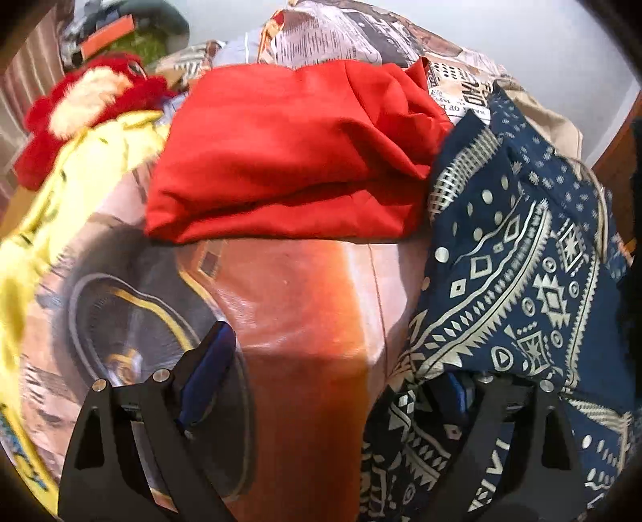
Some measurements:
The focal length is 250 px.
estimated 3D distance, pixel (209, 347) to pixel (440, 178): 5.5 inches.
depth of pixel (401, 254): 6.5 inches.
pixel (173, 273) to pixel (439, 145) dist: 6.9 inches.
pixel (173, 273) behind pixel (209, 347) (depth): 1.6 inches.
distance camera to pixel (440, 178): 4.8 inches.
